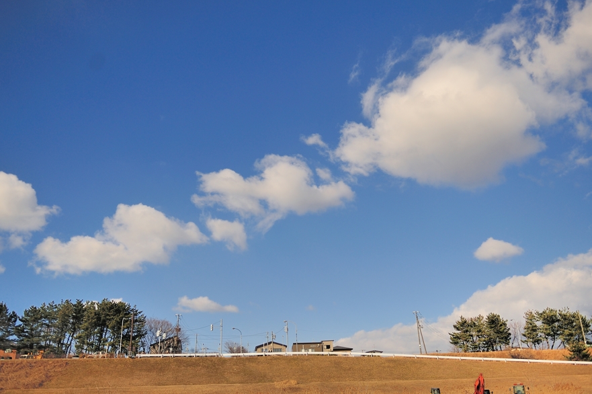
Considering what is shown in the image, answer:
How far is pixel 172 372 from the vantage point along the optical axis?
65420 mm

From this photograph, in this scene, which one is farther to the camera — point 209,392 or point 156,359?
point 156,359

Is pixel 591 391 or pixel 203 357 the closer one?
pixel 591 391

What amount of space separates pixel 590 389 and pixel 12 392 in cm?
5817

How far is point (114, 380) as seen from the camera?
2385 inches

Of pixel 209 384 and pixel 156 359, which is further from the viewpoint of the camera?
pixel 156 359

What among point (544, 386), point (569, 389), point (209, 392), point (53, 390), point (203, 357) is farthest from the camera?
point (203, 357)

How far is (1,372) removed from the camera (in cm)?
6328

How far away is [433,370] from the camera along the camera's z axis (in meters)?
66.8

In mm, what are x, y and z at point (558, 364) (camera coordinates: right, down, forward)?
(38670, 24793, 64383)

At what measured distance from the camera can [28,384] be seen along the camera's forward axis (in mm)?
58432

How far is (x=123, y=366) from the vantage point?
68.1 metres

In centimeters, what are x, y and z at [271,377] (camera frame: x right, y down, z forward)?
(-365, 2662, 6446)

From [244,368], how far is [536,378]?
135 feet

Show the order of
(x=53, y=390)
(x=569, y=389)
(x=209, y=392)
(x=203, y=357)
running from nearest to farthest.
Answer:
(x=569, y=389), (x=209, y=392), (x=53, y=390), (x=203, y=357)

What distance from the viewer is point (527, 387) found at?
38.0 m

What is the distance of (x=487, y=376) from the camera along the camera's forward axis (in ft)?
196

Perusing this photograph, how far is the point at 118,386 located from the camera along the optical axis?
186 ft

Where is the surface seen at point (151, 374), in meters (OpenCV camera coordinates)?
(-21.20, 26.10, 64.50)

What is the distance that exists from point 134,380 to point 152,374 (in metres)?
3.42

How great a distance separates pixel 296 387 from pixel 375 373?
21.4 m

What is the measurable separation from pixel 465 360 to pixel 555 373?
16975mm

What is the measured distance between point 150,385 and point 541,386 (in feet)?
151
